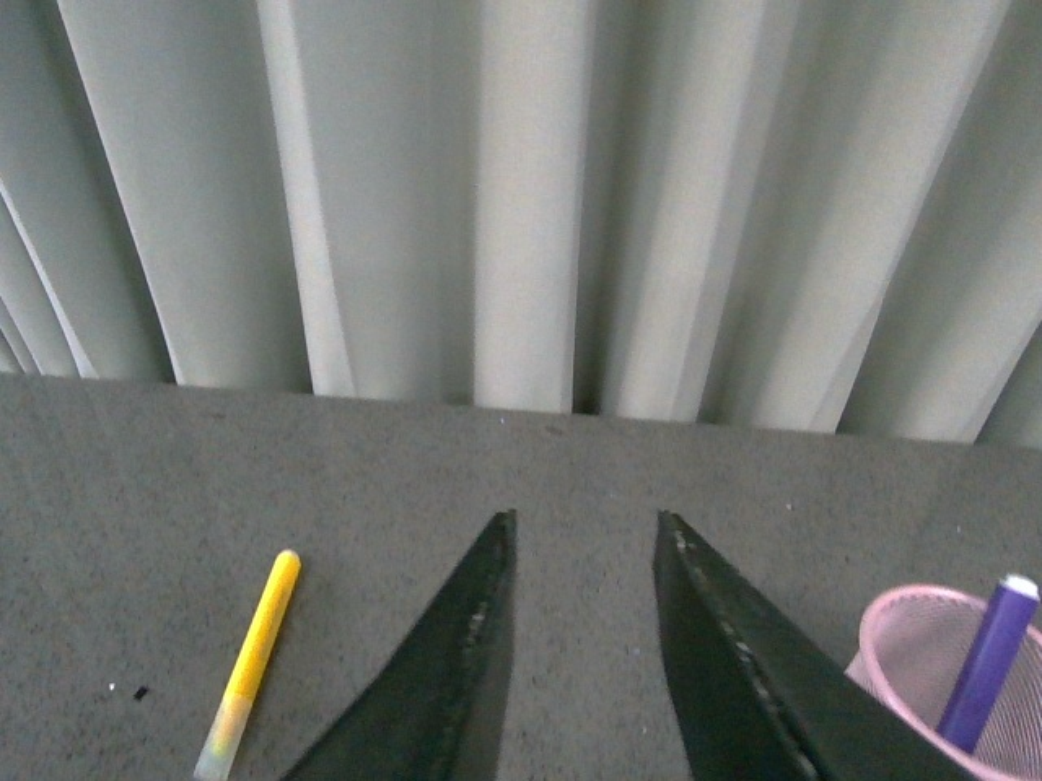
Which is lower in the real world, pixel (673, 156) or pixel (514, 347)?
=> pixel (514, 347)
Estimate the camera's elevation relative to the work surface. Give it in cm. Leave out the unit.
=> 32.2
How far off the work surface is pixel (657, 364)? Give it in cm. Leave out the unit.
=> 5.8
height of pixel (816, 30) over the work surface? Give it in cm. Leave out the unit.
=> 30.6
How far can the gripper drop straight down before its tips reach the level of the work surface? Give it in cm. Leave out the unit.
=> 24.9
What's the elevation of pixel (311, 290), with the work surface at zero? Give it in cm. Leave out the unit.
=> 10.5
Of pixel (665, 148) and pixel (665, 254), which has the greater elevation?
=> pixel (665, 148)
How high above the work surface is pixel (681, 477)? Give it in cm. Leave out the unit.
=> 0.0
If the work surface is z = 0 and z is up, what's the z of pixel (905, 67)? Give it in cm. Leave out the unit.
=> 29.0
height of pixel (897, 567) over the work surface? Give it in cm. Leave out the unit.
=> 0.0
